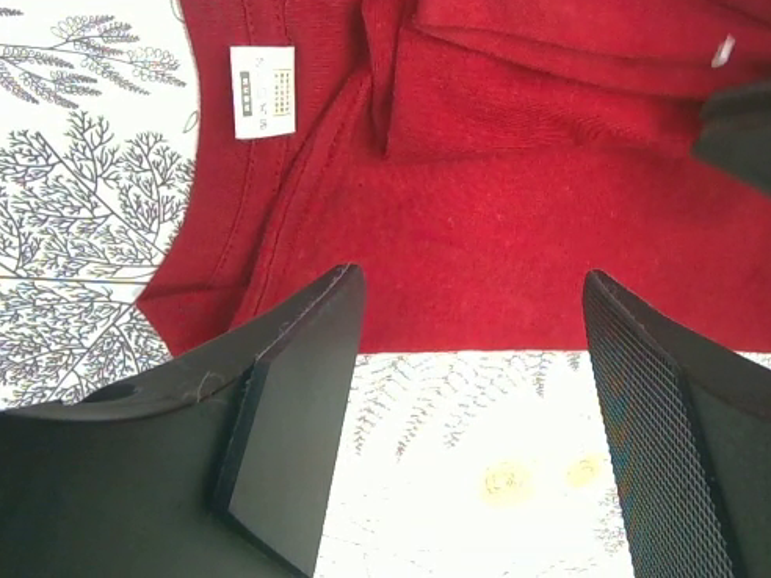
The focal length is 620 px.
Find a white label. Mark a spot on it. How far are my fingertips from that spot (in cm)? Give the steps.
Where the fingertips would meet: pixel (467, 282), depth ≈ 14.9 cm
White label: pixel (260, 69), depth ≈ 17.3 cm
Forward = object depth - fingertip depth = 17.3 - 14.9 = 2.4 cm
Right of the fingertips ≈ -5.9 cm
Down from the fingertips ≈ -5.7 cm
Straight-line distance = sqrt(forward^2 + right^2 + down^2) = sqrt(2.4^2 + (-5.9)^2 + (-5.7)^2) = 8.5 cm
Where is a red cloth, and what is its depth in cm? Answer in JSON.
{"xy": [508, 2], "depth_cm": 18.3}
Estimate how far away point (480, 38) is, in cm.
18.5
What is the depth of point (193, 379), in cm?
8.0
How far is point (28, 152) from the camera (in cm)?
16.9
